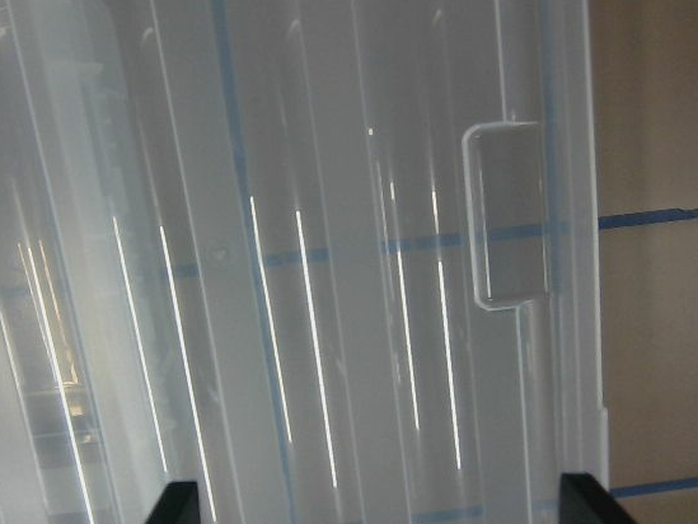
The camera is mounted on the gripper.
- point-to-point distance the spot at pixel (617, 313)–the spot at pixel (251, 68) (cm): 35
- distance camera to the spot at pixel (680, 36) (cm): 45
- the spot at pixel (260, 22) depth (cm): 43
